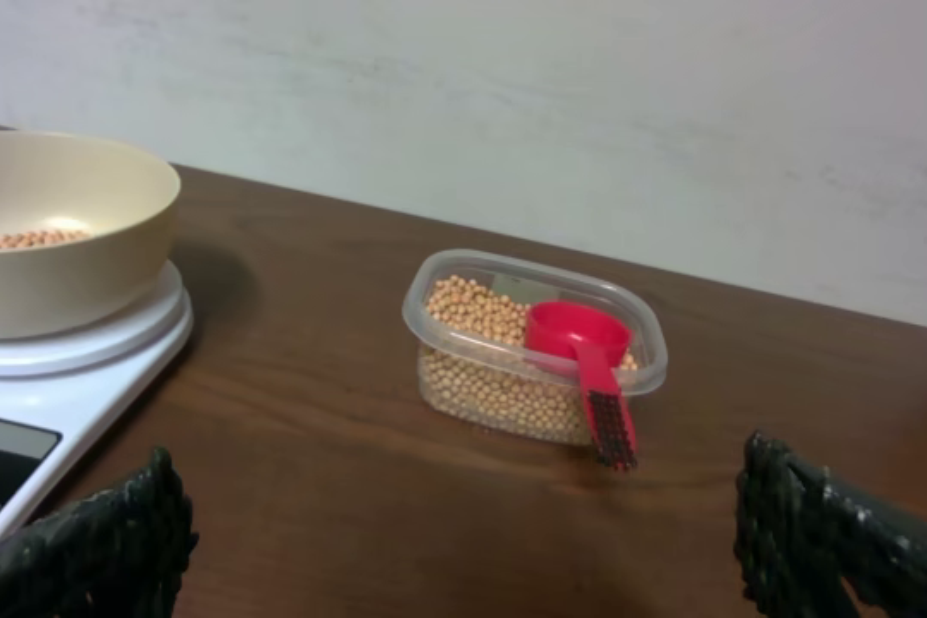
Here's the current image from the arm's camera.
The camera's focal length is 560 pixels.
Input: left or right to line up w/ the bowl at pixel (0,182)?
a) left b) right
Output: a) left
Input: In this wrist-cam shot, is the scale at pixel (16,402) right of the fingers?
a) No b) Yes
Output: a) No
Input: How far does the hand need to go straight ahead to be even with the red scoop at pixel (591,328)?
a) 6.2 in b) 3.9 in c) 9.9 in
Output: c) 9.9 in
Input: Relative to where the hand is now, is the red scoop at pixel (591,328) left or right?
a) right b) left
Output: a) right
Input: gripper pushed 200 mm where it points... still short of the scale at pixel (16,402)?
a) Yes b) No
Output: b) No
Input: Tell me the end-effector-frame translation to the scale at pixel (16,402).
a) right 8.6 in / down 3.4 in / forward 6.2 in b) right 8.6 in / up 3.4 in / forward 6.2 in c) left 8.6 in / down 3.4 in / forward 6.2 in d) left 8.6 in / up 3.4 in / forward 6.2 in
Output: c) left 8.6 in / down 3.4 in / forward 6.2 in
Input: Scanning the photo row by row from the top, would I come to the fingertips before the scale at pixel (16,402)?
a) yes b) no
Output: b) no
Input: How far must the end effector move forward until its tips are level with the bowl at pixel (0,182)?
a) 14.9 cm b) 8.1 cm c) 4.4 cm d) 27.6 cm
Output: d) 27.6 cm
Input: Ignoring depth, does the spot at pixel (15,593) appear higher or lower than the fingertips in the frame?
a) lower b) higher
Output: a) lower
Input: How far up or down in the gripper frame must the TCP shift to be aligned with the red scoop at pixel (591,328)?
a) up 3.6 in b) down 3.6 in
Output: b) down 3.6 in
